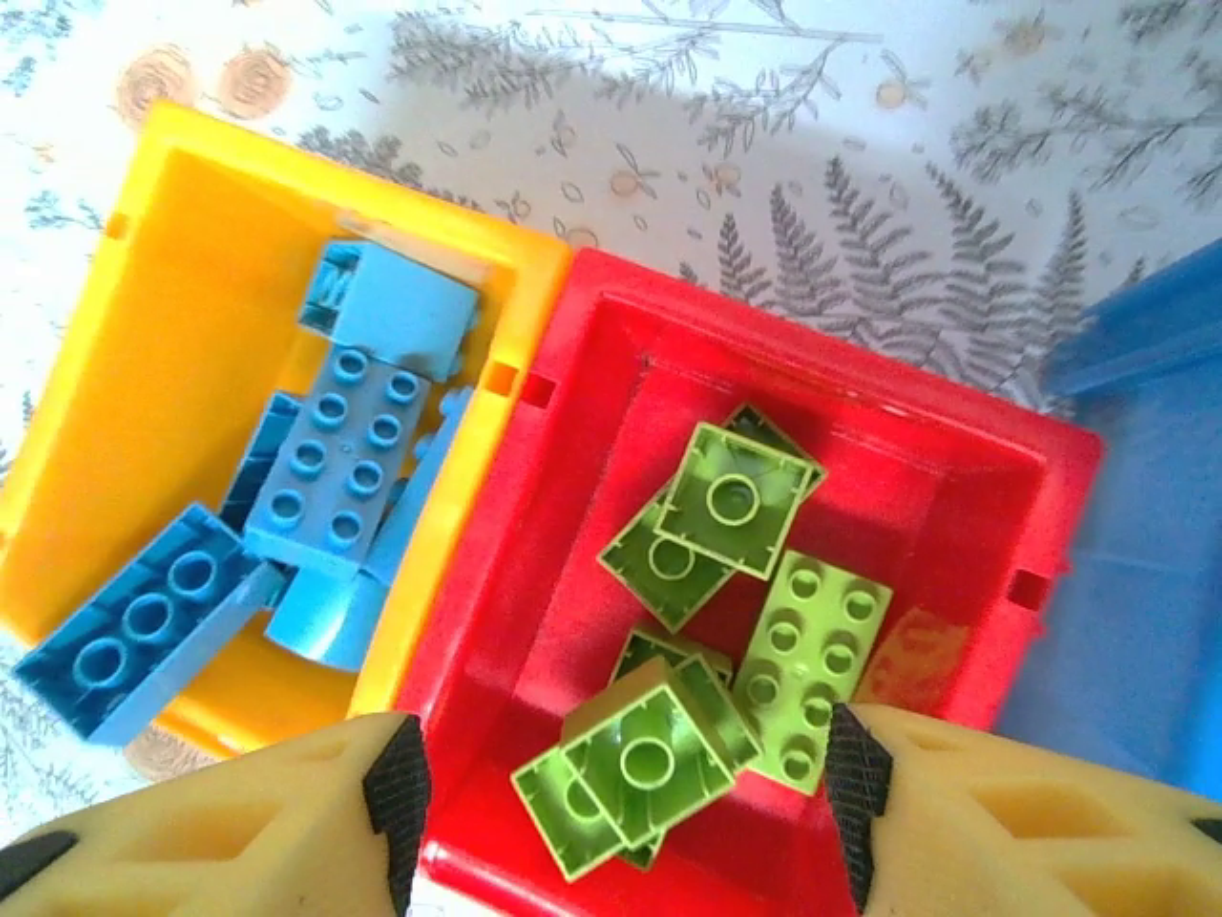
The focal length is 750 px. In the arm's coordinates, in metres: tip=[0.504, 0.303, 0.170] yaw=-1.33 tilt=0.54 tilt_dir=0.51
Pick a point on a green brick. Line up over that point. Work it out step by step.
Green brick: at (657, 755)
Going straight down, the gripper lands at: (689, 616)
Error right in the picture ≈ -0.006 m
Error up in the picture ≈ -0.030 m
Picture right, in the arm's axes = (cos(yaw), sin(yaw)) = (cos(-1.33), sin(-1.33)) = (0.238, -0.971)
Picture up, in the arm's axes = (-sin(yaw), cos(yaw)) = (0.971, 0.238)
Move = error right · picture right + error up · picture up = -0.006 · (0.238, -0.971) + (-0.030) · (0.971, 0.238) = (-0.031, -0.001) m
Goal = tip + move = (0.504, 0.303) + (-0.031, -0.001) = (0.473, 0.302) m
Length of the move = √((-0.031)² + (-0.001)²) = 0.031 m
Lined up to begin with (within 0.02 m)? 0.031 ≥ 0.02, so no
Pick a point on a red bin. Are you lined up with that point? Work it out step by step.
Red bin: at (573, 554)
Going straight down, the gripper lands at: (689, 616)
Error right in the picture ≈ -0.038 m
Error up in the picture ≈ 0.017 m
Picture right, in the arm's axes = (cos(yaw), sin(yaw)) = (cos(-1.33), sin(-1.33)) = (0.238, -0.971)
Picture up, in the arm's axes = (-sin(yaw), cos(yaw)) = (0.971, 0.238)
Move = error right · picture right + error up · picture up = -0.038 · (0.238, -0.971) + 0.017 · (0.971, 0.238) = (0.007, 0.041) m
Goal = tip + move = (0.504, 0.303) + (0.007, 0.041) = (0.511, 0.344) m
Length of the move = √(0.007² + 0.041²) = 0.042 m
Lined up (within 0.02 m)? 0.042 ≥ 0.02, so no
